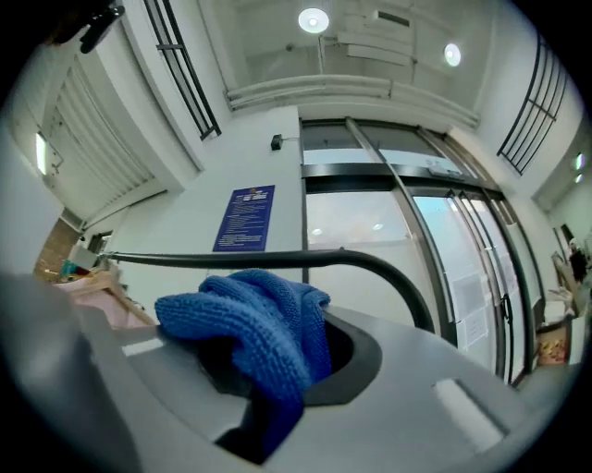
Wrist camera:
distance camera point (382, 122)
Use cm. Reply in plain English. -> The distance between the lens and point (382, 122) is 208.2 cm.
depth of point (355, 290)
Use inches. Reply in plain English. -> Relative to the camera, point (355, 290) sits at a depth of 31.6 in.
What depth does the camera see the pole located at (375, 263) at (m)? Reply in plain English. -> The pole located at (375, 263) is at a depth of 0.156 m.
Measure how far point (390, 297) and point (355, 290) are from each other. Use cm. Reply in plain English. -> The distance from point (390, 297) to point (355, 290) is 24.0 cm.
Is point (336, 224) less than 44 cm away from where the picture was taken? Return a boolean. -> False
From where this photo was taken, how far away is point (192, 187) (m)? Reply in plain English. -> Measured from the camera, point (192, 187) is 1.044 m away.
